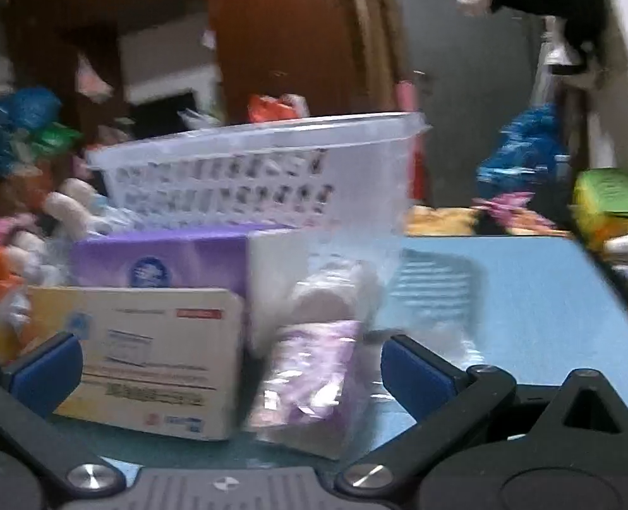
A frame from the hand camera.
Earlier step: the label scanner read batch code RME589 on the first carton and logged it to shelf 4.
Estimate the distance between the camera and the surface at [24, 169]. 2.84 m.
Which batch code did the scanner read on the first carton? RME589
Tell me which of the basket at [265, 177] and the medicine box at [157, 354] sits nearer to the lens. The medicine box.
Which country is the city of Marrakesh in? Morocco
Depth-wise, the surface at [561, 210] or the purple sachet packet at [309, 380]: which comes first? The purple sachet packet at [309, 380].
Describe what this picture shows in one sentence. A gripper's two fingers are open in front of printed cartons, a shiny purple packet and a white plastic basket on a blue tabletop.
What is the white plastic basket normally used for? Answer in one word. Storage
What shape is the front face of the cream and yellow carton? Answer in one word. Rectangular
